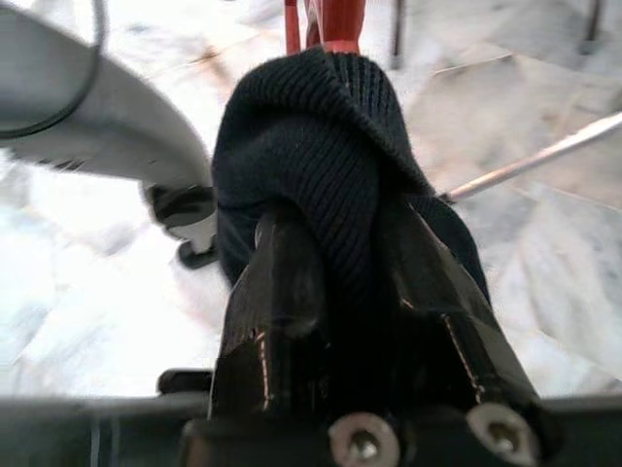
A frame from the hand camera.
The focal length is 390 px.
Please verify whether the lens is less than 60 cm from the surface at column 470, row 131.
no

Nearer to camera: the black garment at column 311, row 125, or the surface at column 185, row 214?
black garment at column 311, row 125

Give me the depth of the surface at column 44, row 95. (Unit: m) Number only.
0.219

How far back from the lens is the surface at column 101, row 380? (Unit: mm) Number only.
783

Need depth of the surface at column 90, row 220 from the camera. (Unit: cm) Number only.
88.9

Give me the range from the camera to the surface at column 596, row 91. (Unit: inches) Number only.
36.1

